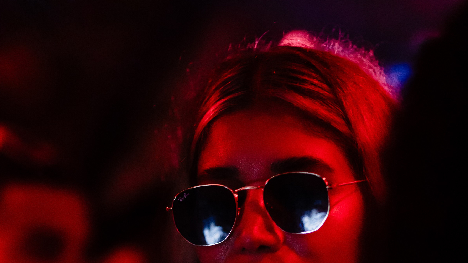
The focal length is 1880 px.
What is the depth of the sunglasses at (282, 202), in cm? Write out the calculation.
Edge pixels: (171, 205), (365, 180)
Actual size ≈ 15.1 cm
Apparent size = sqrt((365 - 171)^2 + (205 - 180)^2) = 196 px
Depth = focal length * actual size / apparent size = 1880 * 15.1 / 196 = 144.8 cm
